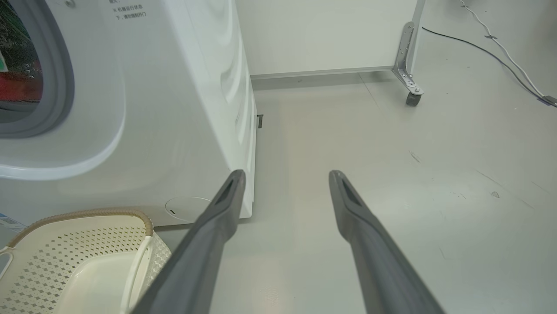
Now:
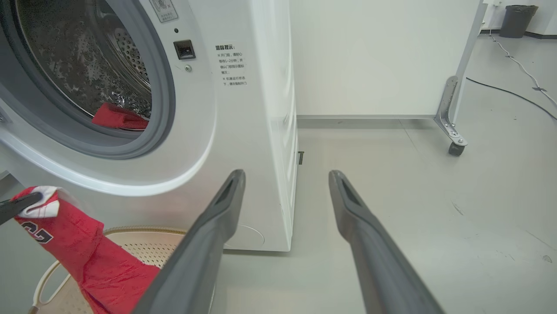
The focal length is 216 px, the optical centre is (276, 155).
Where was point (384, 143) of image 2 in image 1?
[345, 98]
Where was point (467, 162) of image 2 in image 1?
[423, 111]
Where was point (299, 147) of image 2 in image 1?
[257, 110]
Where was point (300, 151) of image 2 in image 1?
[259, 115]
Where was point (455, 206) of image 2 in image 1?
[412, 154]
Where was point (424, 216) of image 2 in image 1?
[382, 167]
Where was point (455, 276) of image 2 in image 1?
[412, 220]
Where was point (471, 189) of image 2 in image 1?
[427, 136]
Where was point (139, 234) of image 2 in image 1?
[76, 222]
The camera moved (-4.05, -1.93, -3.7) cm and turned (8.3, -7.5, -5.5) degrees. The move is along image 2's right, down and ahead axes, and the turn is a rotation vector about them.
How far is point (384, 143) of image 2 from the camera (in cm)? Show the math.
In image 1: (345, 98)
Lens distortion: small
Without the rotation = (345, 98) rotated by (-8.3, 7.5, 5.5) degrees = (379, 137)
Shift in y = 137 - 143 = -6 px, too small to triangulate
Depth ~ 81.1 cm
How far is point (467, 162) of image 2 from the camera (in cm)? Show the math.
In image 1: (423, 111)
Lens distortion: small
Without the rotation = (423, 111) rotated by (-8.3, 7.5, 5.5) degrees = (468, 157)
Shift in y = 157 - 162 = -5 px, too small to triangulate
Depth ~ 69.0 cm
